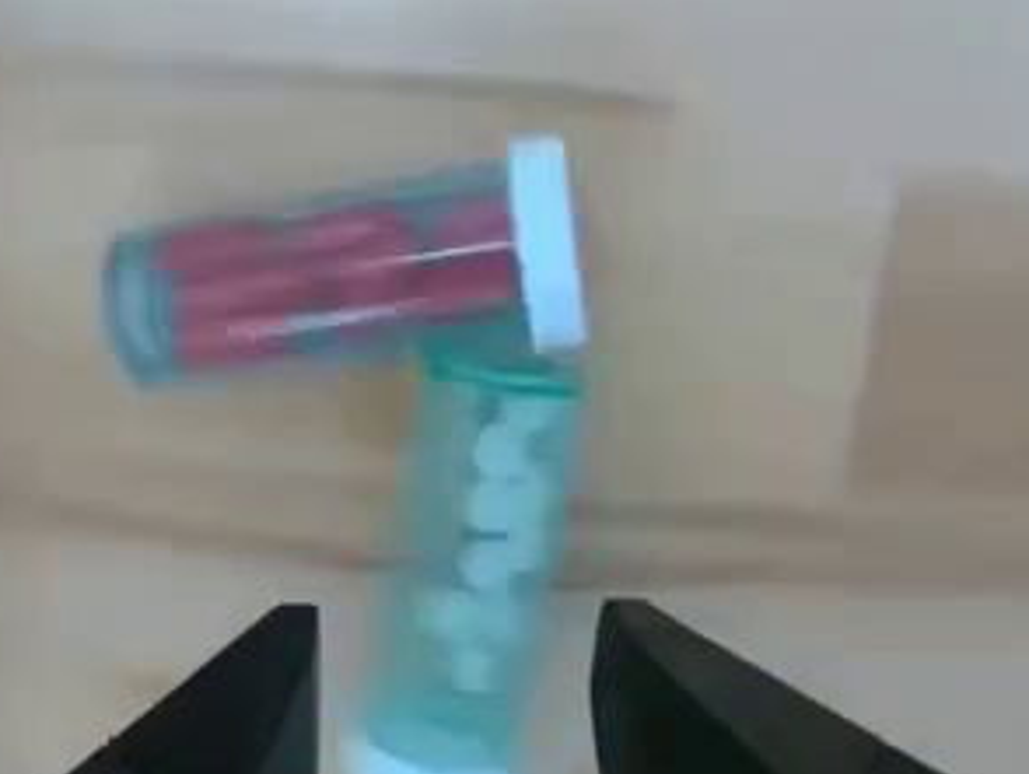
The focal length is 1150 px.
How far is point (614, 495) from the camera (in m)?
0.165
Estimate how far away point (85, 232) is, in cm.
16.5
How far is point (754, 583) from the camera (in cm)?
16.6
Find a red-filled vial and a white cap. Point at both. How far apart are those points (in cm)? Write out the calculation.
Red-filled vial: at (320, 278), depth ≈ 14.4 cm
White cap: at (544, 229), depth ≈ 13.6 cm
Difference across the image ≈ 2.7 cm
Depth difference = 14.4 - 13.6 = 0.8 cm
Distance = √(difference across the image² + depth difference²) = √(2.7² + 0.8²) = 2.8 cm
